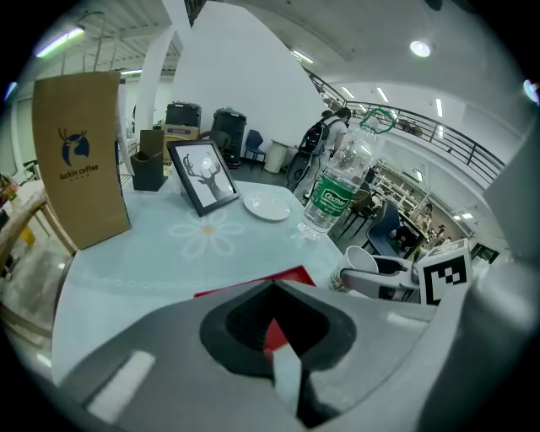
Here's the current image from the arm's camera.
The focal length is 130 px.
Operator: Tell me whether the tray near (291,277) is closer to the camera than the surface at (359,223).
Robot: Yep.
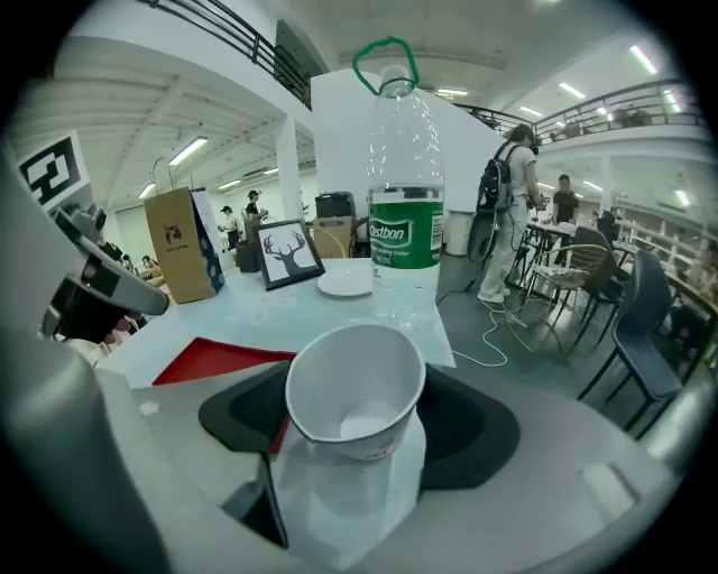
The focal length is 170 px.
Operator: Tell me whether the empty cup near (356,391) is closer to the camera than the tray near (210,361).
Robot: Yep.
